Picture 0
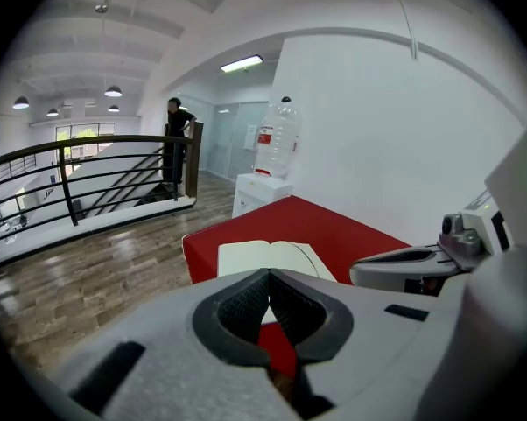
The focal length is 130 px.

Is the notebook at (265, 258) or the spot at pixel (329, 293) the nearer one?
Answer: It looks like the spot at pixel (329, 293) is nearer.
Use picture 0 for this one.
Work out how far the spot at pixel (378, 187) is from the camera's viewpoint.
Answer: Looks like 63.7 cm.
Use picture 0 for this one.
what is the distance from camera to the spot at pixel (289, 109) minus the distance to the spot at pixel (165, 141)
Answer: Approximately -70.5 cm.
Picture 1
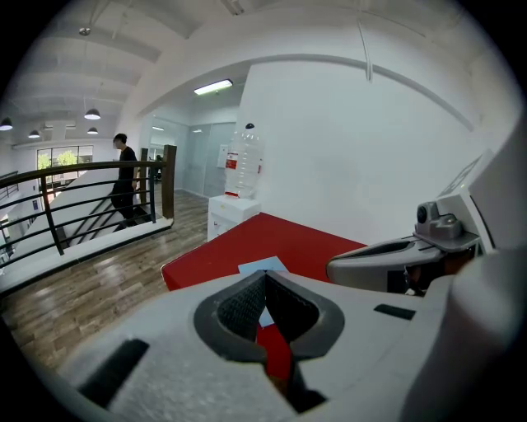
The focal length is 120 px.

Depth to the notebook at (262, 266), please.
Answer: It's about 41.5 cm away.
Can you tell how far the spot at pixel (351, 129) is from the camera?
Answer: 66.0 cm, roughly.
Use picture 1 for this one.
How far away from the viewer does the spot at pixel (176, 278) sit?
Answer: I'd say 29.4 cm.
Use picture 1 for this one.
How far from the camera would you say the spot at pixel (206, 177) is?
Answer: That's 382.6 cm.
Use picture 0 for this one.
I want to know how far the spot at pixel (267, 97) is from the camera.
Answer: 285.7 cm from the camera.
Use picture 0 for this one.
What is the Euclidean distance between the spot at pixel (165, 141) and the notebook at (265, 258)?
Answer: It comes to 190.8 cm.
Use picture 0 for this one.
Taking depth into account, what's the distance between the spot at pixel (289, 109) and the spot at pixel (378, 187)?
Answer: approx 71.2 cm
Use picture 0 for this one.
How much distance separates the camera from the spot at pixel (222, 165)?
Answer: 421.2 cm.
